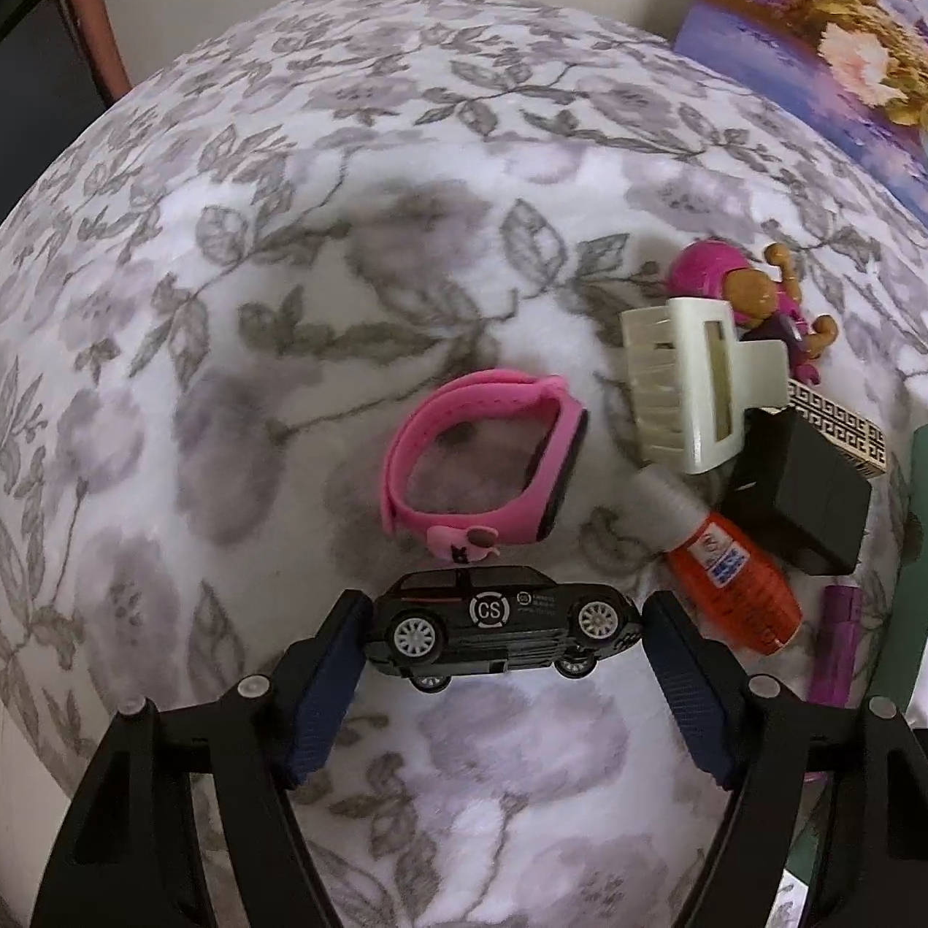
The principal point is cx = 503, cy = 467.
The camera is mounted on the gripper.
In the camera's frame, with x right, y down, z forward, what is the (x, y, z) position of the pink watch in metres?
(-0.006, -0.025, 0.134)
What is the camera-relative position of the black toy car, in metres, with the axes x right, y down, z forward?
(-0.003, 0.033, 0.103)
What is the 3D position of the orange glue bottle relative to the camera, given as x, y, z in metres with axes x right, y down, z forward?
(0.069, 0.030, 0.122)
